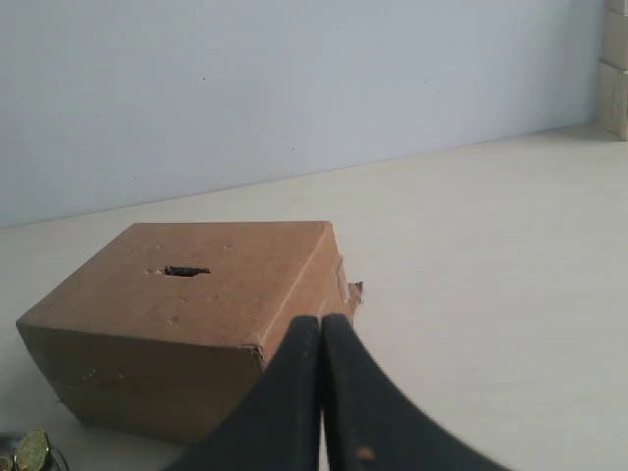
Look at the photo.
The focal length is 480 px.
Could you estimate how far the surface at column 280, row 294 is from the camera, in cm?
Somewhere near 29.1 centimetres.
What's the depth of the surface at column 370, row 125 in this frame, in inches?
Roughly 25.4 inches.
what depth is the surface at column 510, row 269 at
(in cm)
43.1 centimetres from the camera.
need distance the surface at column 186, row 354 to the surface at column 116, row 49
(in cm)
Straight line: 46.9 centimetres.
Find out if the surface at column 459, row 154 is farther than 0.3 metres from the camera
yes
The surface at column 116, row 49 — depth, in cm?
Estimated at 60.8 centimetres.
